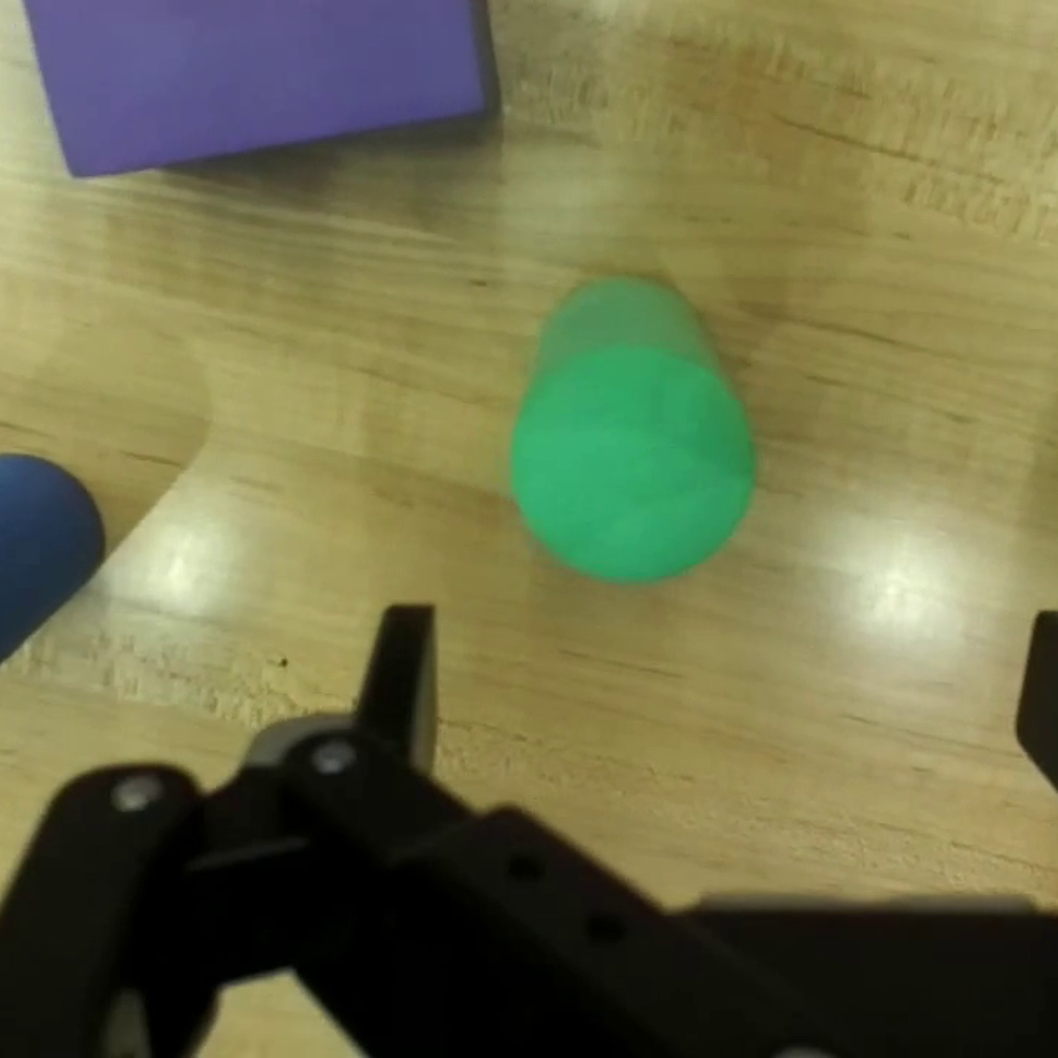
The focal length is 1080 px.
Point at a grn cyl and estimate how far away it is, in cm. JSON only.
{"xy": [635, 457], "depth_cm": 16.4}
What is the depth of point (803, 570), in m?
0.256
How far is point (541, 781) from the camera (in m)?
0.282
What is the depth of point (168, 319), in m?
0.242
